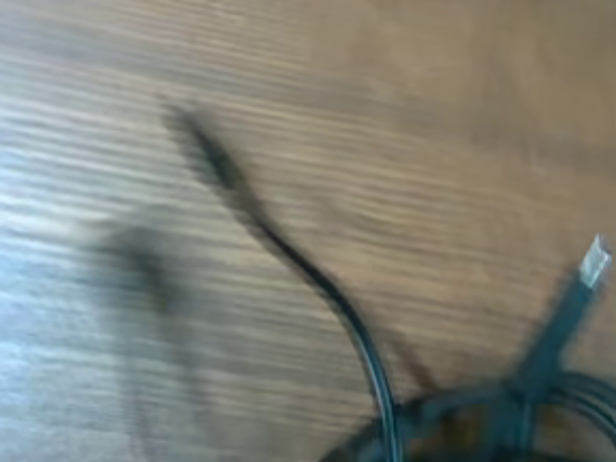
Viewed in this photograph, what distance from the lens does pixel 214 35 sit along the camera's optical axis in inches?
7.24

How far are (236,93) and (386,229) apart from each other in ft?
0.166

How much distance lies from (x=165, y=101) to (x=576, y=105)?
10.5 cm

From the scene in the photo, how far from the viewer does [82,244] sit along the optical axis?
16.9 centimetres

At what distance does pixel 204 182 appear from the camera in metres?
0.173

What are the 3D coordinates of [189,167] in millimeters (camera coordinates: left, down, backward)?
(27, -15, -174)

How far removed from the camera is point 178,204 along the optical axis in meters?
0.171

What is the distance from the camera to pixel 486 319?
162mm

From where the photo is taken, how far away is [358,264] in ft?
0.546

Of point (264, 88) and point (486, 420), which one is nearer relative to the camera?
point (486, 420)

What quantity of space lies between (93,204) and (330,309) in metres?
0.060

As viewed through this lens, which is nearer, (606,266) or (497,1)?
(606,266)

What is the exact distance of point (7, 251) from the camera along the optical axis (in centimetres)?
16.8

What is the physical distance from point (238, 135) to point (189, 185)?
0.017 meters

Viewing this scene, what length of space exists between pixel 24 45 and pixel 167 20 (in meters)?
0.034

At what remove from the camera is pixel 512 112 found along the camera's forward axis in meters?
0.177

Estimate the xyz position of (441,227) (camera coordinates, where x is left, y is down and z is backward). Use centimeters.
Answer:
(-3.3, -0.1, -16.9)

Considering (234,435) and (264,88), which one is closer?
(234,435)

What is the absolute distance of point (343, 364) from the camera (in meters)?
0.160

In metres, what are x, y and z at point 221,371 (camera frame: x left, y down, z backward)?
(0.018, 0.031, -0.160)

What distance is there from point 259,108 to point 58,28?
0.052 m
